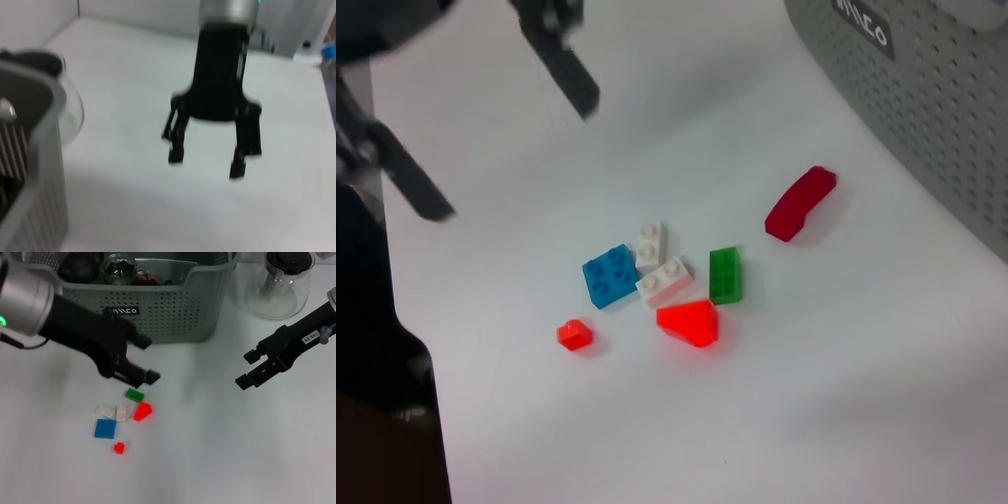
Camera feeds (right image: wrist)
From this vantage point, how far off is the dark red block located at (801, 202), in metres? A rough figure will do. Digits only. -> 0.36
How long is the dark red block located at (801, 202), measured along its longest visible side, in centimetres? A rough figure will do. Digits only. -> 5
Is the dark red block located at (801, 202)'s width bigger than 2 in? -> Nope.
